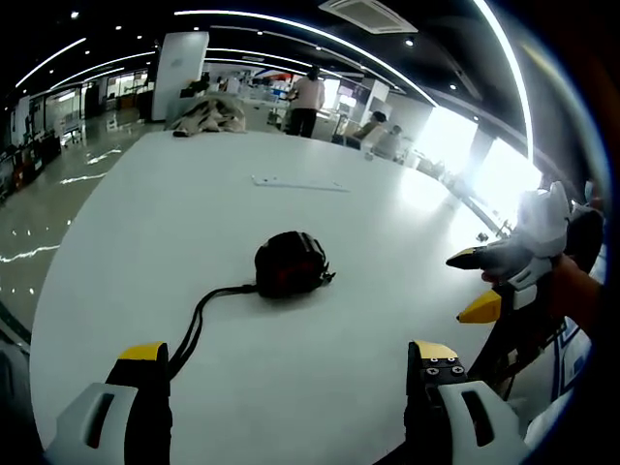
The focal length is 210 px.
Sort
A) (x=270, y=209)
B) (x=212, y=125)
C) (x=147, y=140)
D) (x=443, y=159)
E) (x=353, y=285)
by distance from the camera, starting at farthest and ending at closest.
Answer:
(x=443, y=159), (x=212, y=125), (x=147, y=140), (x=270, y=209), (x=353, y=285)

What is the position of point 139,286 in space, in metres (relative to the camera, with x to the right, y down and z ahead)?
(-0.215, 0.055, 0.214)

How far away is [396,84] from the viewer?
4.155 metres

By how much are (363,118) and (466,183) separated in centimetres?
273.6

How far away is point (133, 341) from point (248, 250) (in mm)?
220

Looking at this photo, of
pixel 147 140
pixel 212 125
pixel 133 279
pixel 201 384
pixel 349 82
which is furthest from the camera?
pixel 349 82

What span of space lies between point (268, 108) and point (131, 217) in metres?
3.369

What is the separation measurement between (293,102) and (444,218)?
2.941 meters

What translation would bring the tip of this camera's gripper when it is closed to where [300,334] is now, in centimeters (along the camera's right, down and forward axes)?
(-0.1, 5.1, 12.3)

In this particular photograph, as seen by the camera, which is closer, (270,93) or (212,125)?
(212,125)

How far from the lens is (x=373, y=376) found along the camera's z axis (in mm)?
212

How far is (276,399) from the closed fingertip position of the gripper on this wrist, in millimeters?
120

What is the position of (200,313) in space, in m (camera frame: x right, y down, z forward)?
(-0.119, 0.081, 0.218)

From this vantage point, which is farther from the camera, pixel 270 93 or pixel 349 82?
pixel 270 93

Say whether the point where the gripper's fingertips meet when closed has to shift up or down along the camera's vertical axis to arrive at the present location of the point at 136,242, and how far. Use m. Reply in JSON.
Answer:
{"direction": "up", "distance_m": 0.064}

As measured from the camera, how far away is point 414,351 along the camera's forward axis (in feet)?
0.289

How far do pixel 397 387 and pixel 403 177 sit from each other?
1.115m

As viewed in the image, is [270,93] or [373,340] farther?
[270,93]

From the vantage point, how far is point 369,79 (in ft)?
14.215

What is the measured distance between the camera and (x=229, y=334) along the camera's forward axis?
0.214 metres

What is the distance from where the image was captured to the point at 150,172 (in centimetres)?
41.8

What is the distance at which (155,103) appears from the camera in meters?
3.141

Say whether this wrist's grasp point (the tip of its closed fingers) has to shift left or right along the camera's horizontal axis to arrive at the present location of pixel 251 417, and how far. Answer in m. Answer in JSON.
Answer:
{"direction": "left", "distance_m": 0.051}

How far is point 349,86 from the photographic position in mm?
3050

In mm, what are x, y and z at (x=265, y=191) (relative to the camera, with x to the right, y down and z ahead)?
(-77, -129, 471)

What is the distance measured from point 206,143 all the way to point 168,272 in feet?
1.959

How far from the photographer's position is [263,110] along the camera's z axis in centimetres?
281.5
